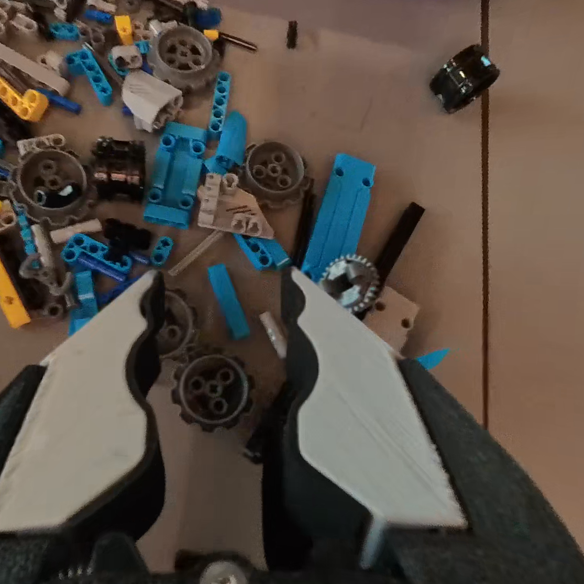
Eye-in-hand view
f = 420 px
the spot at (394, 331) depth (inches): 8.8
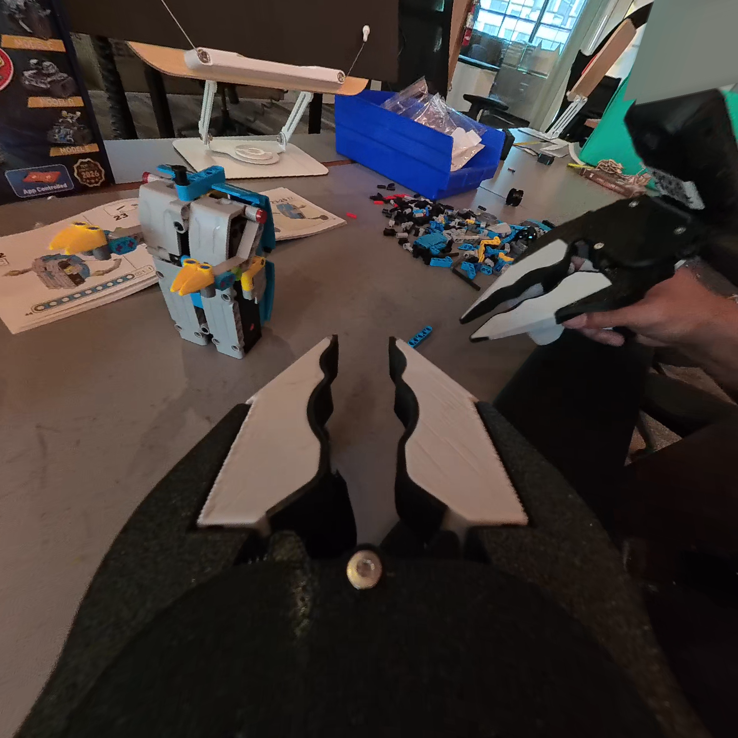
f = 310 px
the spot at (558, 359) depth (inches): 12.0
